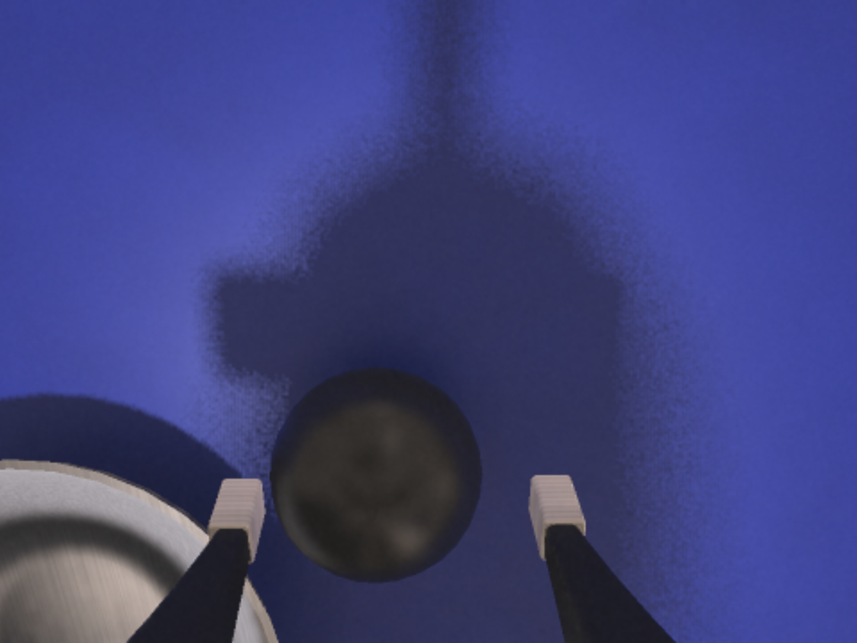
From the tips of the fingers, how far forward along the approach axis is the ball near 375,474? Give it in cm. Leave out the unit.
2.3

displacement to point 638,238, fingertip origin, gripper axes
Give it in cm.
right 8.4, up 2.8, forward 10.1

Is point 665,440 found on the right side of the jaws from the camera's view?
yep

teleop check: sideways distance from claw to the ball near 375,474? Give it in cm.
left 0.6

